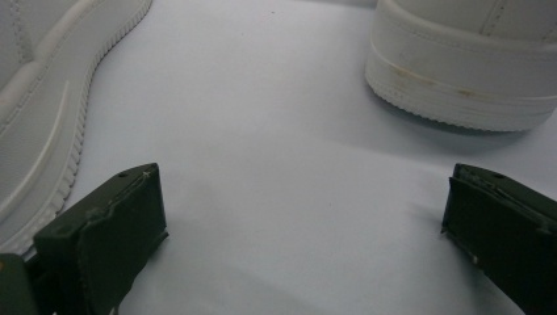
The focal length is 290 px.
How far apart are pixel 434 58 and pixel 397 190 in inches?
2.04

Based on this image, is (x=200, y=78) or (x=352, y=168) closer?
(x=352, y=168)

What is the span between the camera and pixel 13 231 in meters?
0.08

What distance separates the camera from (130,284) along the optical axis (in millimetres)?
67

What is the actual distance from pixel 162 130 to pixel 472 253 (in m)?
0.12

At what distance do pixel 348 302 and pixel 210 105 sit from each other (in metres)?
0.10

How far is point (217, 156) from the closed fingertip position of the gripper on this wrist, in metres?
0.04

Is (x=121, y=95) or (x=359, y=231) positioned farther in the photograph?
(x=121, y=95)

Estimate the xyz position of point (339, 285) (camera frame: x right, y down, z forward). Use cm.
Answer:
(1.9, 3.9, 8.7)

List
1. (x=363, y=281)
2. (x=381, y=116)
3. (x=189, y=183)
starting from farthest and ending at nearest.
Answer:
(x=381, y=116), (x=189, y=183), (x=363, y=281)

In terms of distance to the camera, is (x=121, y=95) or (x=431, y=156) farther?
(x=121, y=95)

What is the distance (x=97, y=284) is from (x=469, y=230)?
3.52 inches

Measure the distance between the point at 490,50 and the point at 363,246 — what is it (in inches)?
3.14

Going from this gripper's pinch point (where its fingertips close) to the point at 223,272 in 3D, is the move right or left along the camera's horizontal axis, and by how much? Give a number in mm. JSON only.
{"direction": "left", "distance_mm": 26}

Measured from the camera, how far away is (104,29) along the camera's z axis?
0.516 feet

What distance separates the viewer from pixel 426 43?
105 mm

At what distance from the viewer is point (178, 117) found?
0.13 metres

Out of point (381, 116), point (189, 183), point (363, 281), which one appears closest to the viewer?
point (363, 281)

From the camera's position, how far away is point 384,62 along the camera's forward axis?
0.12m

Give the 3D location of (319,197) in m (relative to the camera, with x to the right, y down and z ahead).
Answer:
(0.016, 0.015, 0.106)

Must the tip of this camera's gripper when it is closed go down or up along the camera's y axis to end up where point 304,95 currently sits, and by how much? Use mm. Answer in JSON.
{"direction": "up", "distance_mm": 38}

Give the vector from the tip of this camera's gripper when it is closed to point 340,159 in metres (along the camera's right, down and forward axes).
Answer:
(0.017, -0.006, 0.005)

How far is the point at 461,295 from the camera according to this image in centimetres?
7.8

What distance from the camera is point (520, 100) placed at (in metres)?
0.11

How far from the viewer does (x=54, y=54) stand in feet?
0.36

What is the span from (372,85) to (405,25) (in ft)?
0.10

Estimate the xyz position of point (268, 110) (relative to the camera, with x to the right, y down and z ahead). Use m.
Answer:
(-0.004, -0.022, 0.135)
